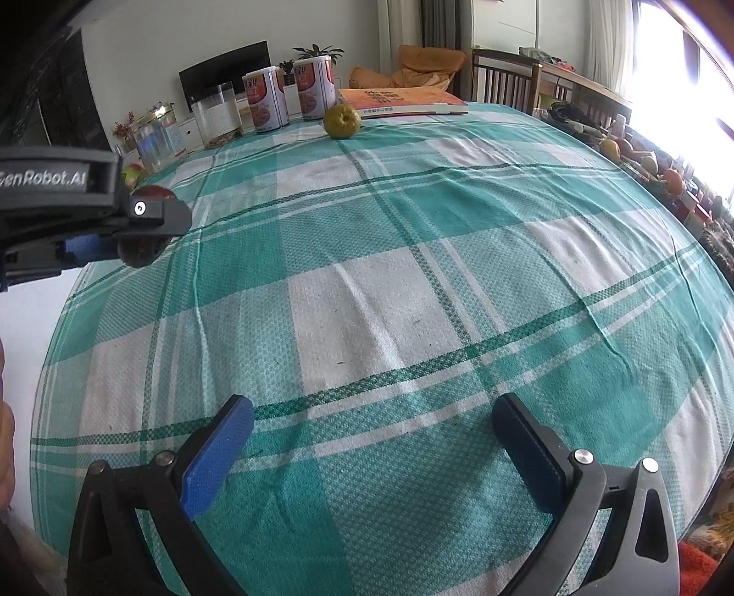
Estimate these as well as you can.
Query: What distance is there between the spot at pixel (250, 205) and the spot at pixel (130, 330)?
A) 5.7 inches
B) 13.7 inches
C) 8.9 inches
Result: A
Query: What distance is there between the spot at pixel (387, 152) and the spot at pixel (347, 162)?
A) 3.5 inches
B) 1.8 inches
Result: B
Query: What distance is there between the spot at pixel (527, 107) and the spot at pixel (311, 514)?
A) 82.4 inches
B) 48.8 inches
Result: A
